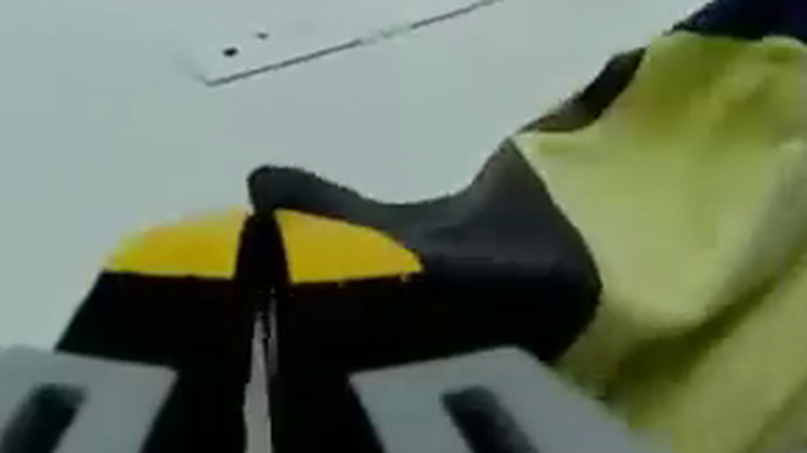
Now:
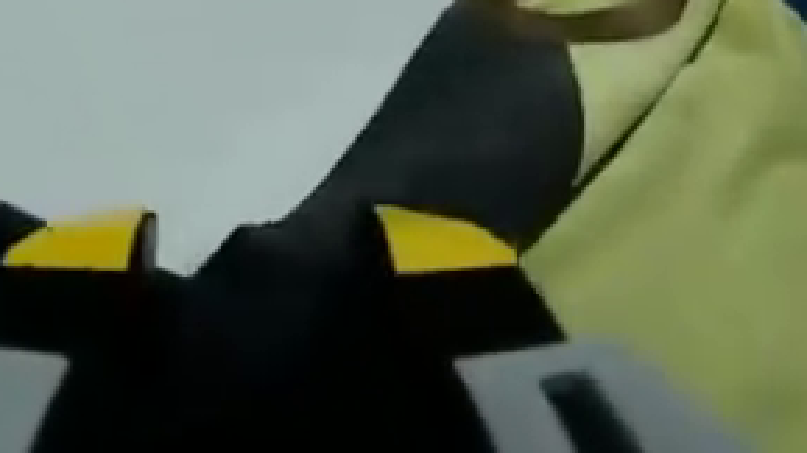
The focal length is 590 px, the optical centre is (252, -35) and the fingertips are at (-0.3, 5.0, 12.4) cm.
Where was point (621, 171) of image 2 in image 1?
[623, 295]
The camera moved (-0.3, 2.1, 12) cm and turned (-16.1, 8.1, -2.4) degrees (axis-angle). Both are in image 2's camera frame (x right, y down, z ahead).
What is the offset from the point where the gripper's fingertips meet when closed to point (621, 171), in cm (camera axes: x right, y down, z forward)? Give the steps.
In image 1: (623, 295)
Lens distortion: too large to triangulate
Estimated depth ~ 16.2 cm
Right of the camera ~ 12.5 cm
Down from the camera ~ 7.0 cm
Offset = (right, down, depth) - fingertips = (12.5, 7.0, 16.2) - (-0.3, 5.0, 12.4) = (12.8, 2.0, 3.8) cm
Between the fingers? no
